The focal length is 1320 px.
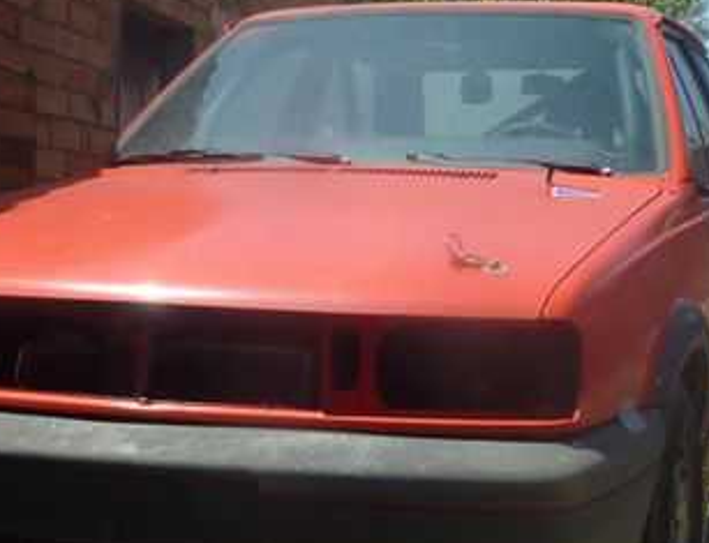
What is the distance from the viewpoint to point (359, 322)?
200 centimetres

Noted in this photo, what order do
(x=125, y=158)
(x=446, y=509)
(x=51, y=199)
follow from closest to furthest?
1. (x=446, y=509)
2. (x=51, y=199)
3. (x=125, y=158)

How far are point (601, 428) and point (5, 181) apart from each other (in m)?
3.73

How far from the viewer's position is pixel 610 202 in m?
2.59

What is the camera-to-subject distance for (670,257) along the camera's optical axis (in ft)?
8.44

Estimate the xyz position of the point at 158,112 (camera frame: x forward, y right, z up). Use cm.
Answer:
(351, -52, 43)

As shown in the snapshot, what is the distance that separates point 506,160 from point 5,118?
2907 mm

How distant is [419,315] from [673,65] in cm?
168

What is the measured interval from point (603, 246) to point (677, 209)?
572 millimetres

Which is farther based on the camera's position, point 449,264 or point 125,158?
point 125,158

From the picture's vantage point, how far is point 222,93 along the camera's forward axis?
350 cm

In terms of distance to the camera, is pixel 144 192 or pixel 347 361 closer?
pixel 347 361

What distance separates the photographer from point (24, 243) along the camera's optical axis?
2382 mm

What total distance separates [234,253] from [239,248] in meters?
0.02

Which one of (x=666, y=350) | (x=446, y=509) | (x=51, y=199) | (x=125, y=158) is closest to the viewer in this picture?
(x=446, y=509)

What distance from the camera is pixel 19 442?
2061 millimetres

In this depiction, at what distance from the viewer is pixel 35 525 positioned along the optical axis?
2054 millimetres

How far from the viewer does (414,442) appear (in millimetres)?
1971

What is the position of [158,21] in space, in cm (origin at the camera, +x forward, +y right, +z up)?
(700, -105, 133)

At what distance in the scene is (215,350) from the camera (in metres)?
2.08

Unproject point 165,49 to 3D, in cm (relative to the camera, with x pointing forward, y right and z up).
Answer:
(734, -106, 124)

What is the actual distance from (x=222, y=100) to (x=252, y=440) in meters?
1.65

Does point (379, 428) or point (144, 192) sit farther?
point (144, 192)
